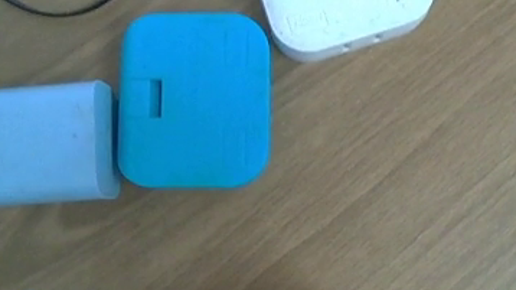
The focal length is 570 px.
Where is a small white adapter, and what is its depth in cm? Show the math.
Pixel: (45, 137)
Endpoints: (29, 87), (37, 202)
Apparent size = √((37 - 29)² + (202 - 87)²) = 115 px
Real size ≈ 4.0 cm
Distance from the camera = focal length · real size / apparent size = 570 · 4.0 / 115 = 19.8 cm
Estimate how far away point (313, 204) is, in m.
0.218
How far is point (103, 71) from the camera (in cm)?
22.4
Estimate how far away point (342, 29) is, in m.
0.210
